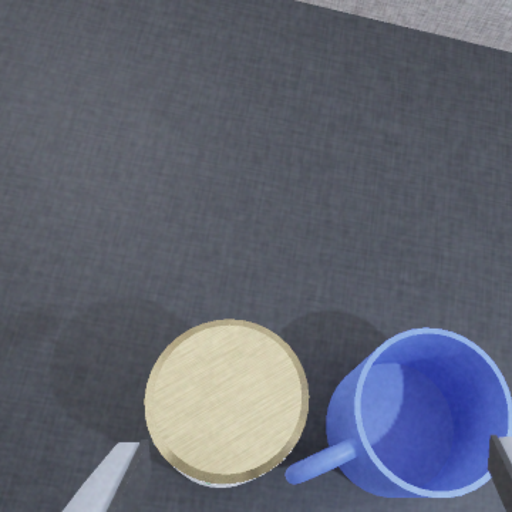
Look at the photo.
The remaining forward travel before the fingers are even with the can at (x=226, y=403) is 0.128 m.
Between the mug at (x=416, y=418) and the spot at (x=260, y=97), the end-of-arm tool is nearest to the mug at (x=416, y=418).
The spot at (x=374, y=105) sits 0.382 m from the gripper's fingertips.
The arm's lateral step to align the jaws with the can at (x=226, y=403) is 0.041 m left.
